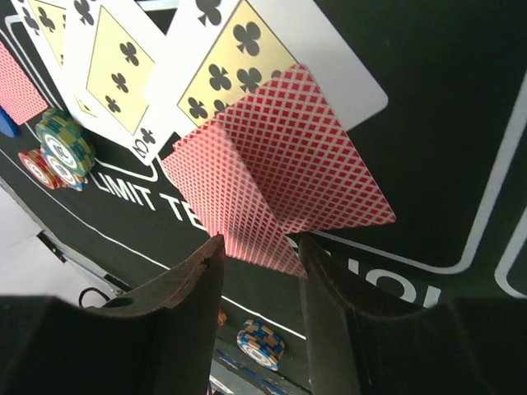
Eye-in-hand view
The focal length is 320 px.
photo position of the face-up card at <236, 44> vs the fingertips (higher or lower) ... Higher.
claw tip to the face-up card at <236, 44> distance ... 8cm.
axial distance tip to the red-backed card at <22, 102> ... 12cm.
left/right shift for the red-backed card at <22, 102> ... Left 17cm.
